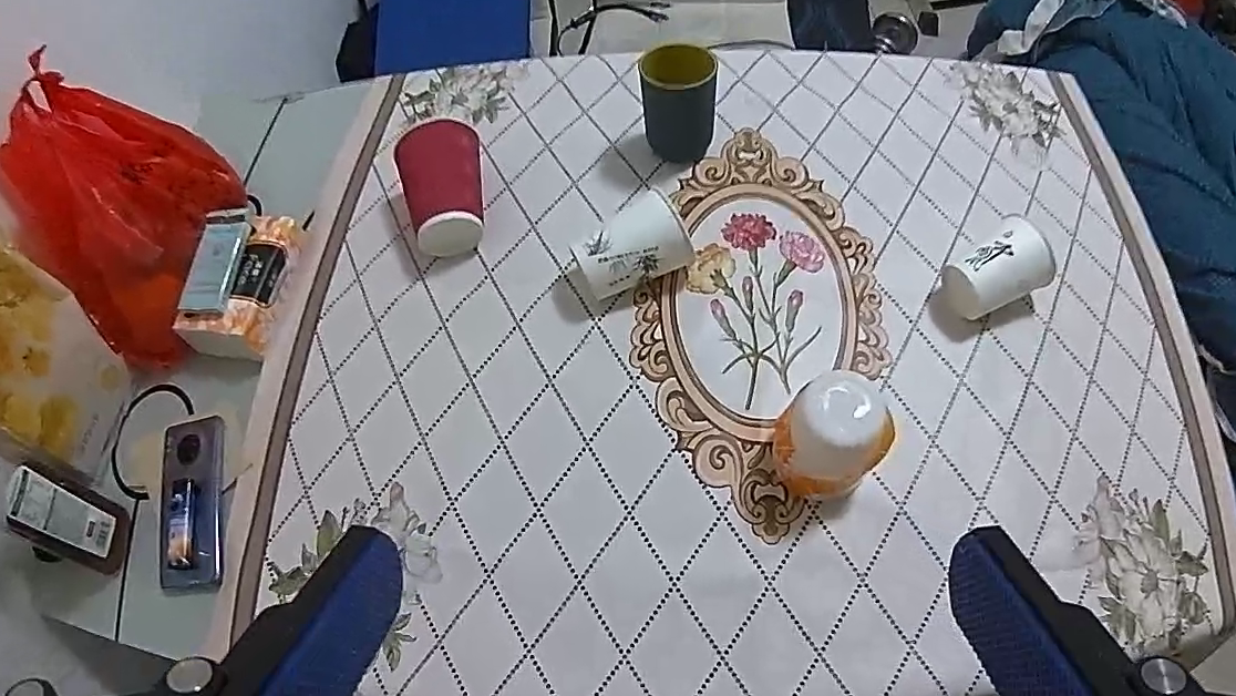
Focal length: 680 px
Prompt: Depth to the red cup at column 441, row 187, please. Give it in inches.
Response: 22.5 in

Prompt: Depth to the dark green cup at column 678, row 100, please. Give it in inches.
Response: 23.1 in

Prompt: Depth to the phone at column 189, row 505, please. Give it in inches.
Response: 18.4 in

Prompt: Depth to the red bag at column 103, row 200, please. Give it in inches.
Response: 18.4 in

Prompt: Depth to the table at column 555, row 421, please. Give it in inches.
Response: 20.8 in

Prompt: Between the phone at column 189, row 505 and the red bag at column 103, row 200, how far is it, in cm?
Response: 30.2 cm

